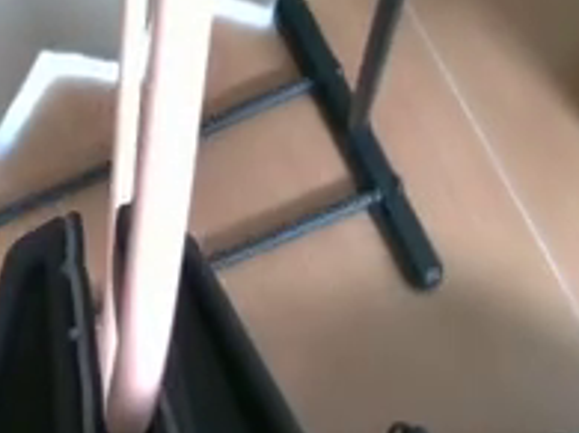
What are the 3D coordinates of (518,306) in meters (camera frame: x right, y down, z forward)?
(0.255, 0.109, 1.233)

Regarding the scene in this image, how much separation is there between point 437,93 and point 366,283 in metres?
0.259

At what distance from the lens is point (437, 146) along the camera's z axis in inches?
50.59

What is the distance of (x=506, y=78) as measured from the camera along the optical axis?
1315 mm

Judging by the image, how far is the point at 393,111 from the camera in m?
1.297

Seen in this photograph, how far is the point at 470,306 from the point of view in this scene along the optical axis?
1.230 m

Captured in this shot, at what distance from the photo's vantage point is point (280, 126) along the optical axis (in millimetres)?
1288

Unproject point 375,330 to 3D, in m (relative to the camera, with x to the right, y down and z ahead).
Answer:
(0.096, 0.138, 1.217)

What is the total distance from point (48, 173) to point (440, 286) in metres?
0.507

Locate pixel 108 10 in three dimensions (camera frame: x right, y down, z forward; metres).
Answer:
(-0.203, -0.233, 1.090)

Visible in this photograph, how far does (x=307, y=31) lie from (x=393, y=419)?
49.6 centimetres

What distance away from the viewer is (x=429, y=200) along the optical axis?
126.5 cm

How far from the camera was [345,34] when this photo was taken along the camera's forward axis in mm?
1323

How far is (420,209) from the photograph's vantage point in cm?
126.3

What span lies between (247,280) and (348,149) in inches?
8.04

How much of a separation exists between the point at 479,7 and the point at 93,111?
50.1 cm

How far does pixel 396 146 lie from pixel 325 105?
0.101m

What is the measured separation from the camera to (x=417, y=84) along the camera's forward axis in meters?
1.308
